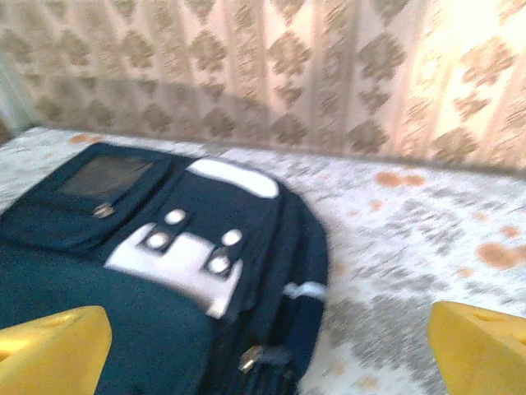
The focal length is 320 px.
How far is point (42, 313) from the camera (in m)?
0.23
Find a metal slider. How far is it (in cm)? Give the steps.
Position in the image: (251, 357)
Endpoints: (240, 369), (259, 345)
Apparent span = sqrt((259 - 240)^2 + (369 - 345)^2) = 31 px
Actual span ≈ 2.4 cm
Depth = focal length * actual span / apparent span = 320 * 2.4 / 31 = 24.8 cm
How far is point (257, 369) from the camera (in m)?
0.23
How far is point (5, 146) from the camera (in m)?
0.66
